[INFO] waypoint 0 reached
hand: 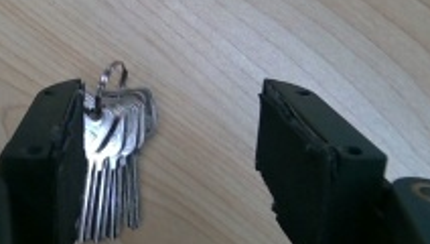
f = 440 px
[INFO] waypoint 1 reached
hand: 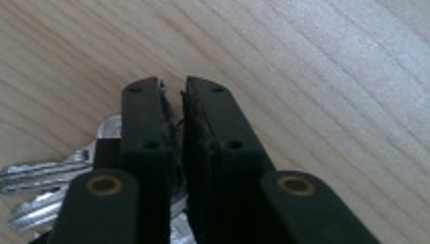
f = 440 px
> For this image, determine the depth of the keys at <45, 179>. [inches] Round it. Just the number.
4
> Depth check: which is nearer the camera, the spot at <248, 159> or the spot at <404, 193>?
spot at <248, 159>
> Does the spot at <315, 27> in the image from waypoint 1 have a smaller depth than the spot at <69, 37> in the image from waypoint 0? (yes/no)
yes
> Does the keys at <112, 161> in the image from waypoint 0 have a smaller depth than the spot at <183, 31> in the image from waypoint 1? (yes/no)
no
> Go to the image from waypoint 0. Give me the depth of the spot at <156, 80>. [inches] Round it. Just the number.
7
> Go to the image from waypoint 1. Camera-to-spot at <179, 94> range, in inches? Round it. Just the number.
5
